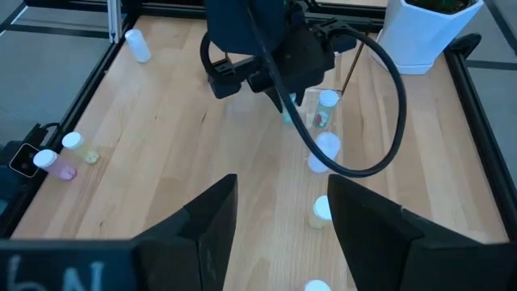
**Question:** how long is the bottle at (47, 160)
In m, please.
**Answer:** 0.063 m

